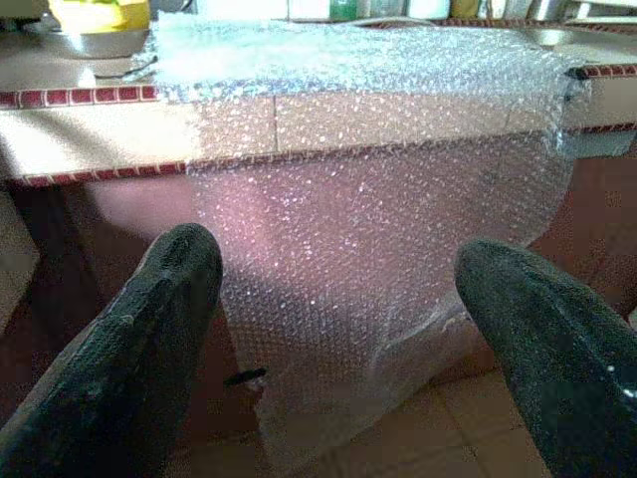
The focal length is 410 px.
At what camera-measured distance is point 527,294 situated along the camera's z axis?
7.6 cm

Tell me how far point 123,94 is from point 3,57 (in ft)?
0.733

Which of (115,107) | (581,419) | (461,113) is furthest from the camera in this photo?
(461,113)

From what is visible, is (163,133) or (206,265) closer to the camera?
(206,265)

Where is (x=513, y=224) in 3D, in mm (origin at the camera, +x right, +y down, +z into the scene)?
(260, -17, 548)

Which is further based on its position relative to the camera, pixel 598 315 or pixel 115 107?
pixel 115 107

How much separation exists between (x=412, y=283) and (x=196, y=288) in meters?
0.494

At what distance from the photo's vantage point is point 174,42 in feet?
1.359

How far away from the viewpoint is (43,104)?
0.344 m

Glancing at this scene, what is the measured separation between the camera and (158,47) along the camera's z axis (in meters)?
0.404

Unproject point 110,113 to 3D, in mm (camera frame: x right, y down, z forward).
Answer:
(-190, -111, 358)

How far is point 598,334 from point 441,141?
1.356 ft

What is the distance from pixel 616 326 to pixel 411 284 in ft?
1.626

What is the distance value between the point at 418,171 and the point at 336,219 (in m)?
0.107

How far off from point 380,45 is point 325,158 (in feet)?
0.487

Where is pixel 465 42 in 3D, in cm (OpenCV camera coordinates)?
(16.7, -22.8, 46.9)

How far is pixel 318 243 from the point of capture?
1.530ft

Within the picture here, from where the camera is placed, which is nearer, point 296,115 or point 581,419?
point 581,419

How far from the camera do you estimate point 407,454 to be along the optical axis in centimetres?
80.8

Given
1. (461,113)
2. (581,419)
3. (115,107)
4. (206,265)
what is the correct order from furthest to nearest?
(461,113), (115,107), (206,265), (581,419)

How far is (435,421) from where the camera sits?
2.832 ft

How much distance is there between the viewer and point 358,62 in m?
0.412

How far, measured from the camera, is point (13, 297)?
373 millimetres
